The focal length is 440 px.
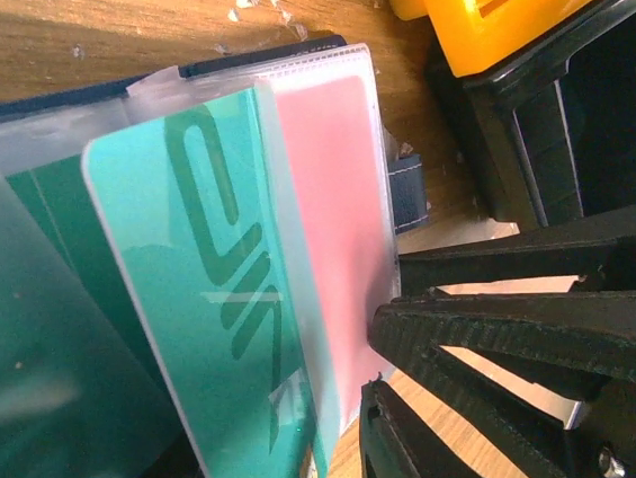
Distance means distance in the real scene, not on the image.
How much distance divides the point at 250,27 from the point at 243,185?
53mm

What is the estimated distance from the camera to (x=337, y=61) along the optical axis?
3.79 inches

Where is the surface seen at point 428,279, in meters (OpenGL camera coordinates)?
(0.034, -0.012, -0.137)

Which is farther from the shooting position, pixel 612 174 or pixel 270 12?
pixel 612 174

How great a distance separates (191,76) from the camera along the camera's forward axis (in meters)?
0.086

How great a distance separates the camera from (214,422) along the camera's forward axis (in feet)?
0.211

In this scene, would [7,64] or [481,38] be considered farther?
[481,38]

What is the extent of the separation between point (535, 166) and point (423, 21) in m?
0.068

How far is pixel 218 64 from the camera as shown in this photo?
0.090 meters

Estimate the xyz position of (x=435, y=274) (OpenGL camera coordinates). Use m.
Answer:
(0.036, -0.011, -0.136)

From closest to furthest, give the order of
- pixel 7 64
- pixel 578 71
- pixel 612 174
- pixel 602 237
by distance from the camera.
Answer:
pixel 7 64 < pixel 602 237 < pixel 612 174 < pixel 578 71

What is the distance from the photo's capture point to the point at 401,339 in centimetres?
11.6

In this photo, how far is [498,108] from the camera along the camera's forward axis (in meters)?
0.138

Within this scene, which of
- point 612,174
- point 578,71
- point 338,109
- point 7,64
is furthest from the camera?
point 578,71

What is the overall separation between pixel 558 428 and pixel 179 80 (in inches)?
5.04

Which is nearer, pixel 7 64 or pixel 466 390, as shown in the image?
pixel 7 64

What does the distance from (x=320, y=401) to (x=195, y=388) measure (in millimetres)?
47

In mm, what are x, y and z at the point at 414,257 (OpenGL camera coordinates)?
(29, -6, -135)

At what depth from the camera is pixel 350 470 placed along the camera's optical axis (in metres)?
0.137

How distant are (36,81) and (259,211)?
1.60 inches

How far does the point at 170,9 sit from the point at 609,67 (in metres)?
0.254

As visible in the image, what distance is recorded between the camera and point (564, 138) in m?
0.158

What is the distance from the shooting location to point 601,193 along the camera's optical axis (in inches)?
9.62
